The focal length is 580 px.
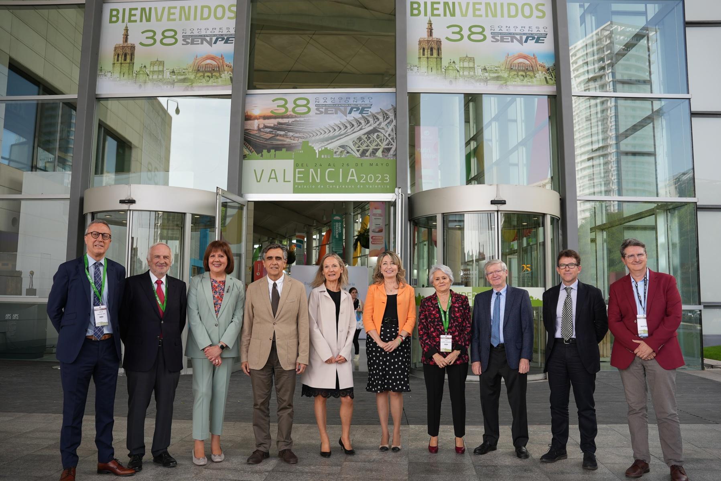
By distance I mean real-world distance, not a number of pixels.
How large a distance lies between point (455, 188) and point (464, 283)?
1.39m

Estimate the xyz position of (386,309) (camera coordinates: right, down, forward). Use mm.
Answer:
(211, 561, 4711)

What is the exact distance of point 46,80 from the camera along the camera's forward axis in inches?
408

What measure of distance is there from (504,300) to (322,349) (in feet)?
4.98

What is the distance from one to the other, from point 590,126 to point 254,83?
5739 mm

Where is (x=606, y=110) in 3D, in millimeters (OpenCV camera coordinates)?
(4122, -2189, 9742)

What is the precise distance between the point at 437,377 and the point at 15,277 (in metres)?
8.28

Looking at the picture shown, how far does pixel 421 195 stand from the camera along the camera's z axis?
892cm

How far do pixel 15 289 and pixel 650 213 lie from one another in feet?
35.1

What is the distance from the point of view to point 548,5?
995 cm

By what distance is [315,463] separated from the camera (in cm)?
425

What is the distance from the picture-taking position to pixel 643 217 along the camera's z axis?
31.6 feet

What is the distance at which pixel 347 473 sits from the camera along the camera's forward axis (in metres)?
4.00

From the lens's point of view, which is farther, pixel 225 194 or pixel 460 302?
pixel 225 194

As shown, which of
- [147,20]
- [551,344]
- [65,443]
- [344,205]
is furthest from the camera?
[344,205]

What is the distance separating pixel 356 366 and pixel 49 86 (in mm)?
7338

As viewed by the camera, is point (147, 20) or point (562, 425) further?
point (147, 20)

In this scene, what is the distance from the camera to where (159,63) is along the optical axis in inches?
394

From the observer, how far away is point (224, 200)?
8578 mm

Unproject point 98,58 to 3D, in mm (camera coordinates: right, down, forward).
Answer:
(-4553, -3174, 10117)

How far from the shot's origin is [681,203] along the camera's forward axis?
974 centimetres

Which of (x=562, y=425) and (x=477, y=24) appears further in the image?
(x=477, y=24)

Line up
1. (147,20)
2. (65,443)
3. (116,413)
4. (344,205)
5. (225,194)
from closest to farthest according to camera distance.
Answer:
(65,443) < (116,413) < (225,194) < (147,20) < (344,205)
